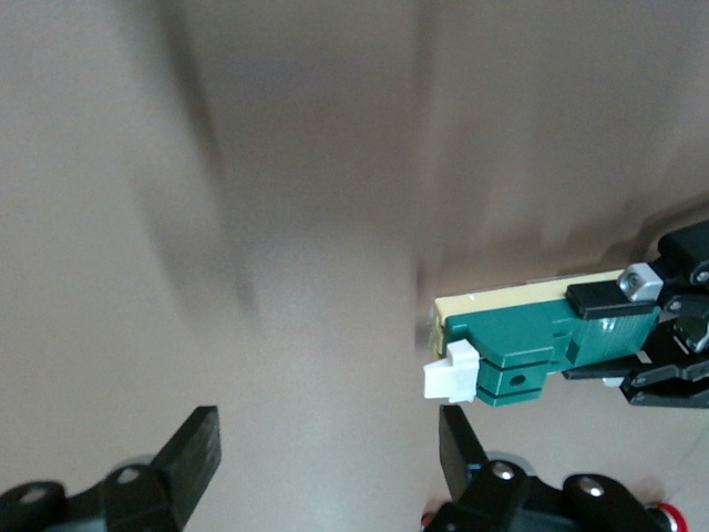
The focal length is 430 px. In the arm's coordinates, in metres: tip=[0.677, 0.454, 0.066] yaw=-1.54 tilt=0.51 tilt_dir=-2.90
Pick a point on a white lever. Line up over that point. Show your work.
White lever: pixel (453, 375)
Spot straight below the gripper: (317, 299)
Offset right in the image ~ 0.063 m
Offset up in the image ~ -0.024 m
Image right, in the arm's axes = (cos(yaw), sin(yaw)) = (cos(-1.54), sin(-1.54)) = (0.031, -1.000)
Image up, in the arm's axes = (-sin(yaw), cos(yaw)) = (1.000, 0.031)
Move = offset right * image right + offset up * image up = 0.063 * (0.031, -1.000) + (-0.024) * (1.000, 0.031) = (-0.022, -0.064) m
Goal = tip + move = (0.677, 0.454) + (-0.022, -0.064) = (0.655, 0.390) m
Length of the move = sqrt((-0.022)**2 + (-0.064)**2) = 0.068 m
Lined up before the move (within 0.02 m)? 0.068 >= 0.02, so no
